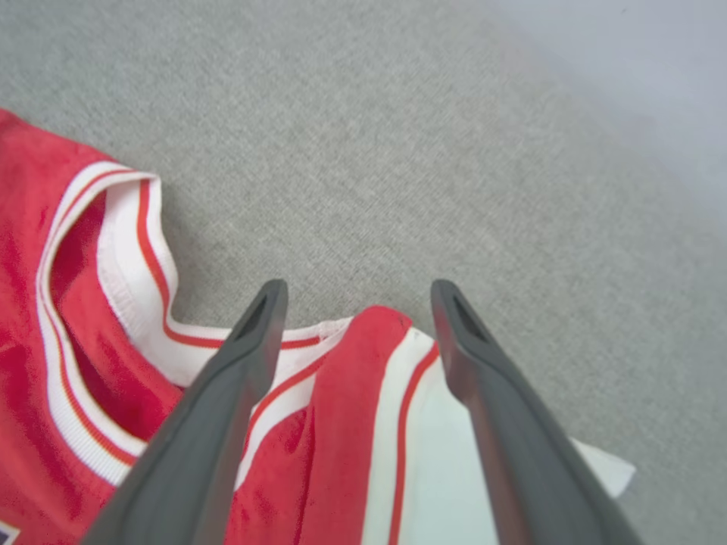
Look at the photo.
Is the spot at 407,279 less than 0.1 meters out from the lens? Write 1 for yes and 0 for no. 0
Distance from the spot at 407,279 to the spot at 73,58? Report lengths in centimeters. 17.8 centimeters
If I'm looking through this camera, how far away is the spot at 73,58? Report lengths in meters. 0.153 meters
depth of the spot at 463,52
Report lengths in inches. 8.2 inches
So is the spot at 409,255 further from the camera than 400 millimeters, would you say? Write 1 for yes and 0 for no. 0
